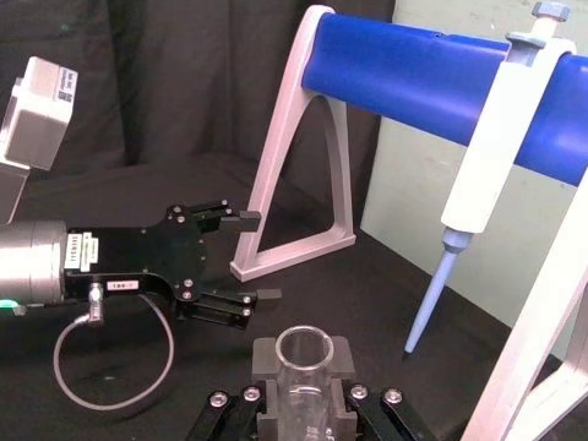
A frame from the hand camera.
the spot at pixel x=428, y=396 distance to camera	42.1 cm
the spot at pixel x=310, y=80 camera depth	44.8 cm
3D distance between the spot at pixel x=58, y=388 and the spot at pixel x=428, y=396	30.3 cm
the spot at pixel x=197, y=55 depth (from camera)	74.6 cm
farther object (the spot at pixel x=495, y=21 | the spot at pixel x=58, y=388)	the spot at pixel x=495, y=21
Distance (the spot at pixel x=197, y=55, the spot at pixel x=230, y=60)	5.9 cm
